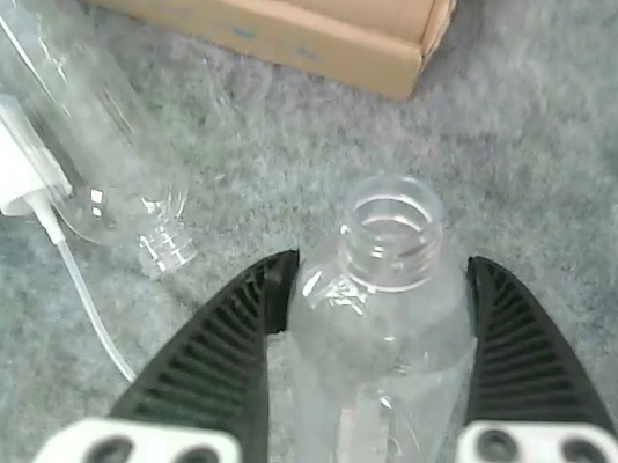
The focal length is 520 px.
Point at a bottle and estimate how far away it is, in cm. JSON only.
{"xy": [124, 174], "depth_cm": 21.1}
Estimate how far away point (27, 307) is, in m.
0.21
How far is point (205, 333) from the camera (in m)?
0.10
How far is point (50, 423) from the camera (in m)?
0.20
